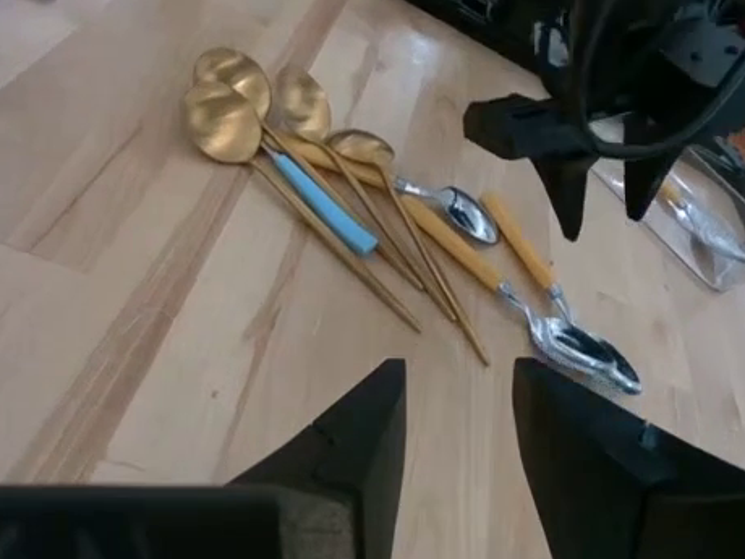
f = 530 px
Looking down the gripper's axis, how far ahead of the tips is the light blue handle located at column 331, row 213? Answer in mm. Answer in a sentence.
The fingertips would draw even with the light blue handle located at column 331, row 213 after a forward move of 236 mm.
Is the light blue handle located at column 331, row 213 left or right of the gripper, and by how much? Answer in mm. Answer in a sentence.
The horizontal offset in the image from the tool tip to the light blue handle located at column 331, row 213 is 61 mm left.
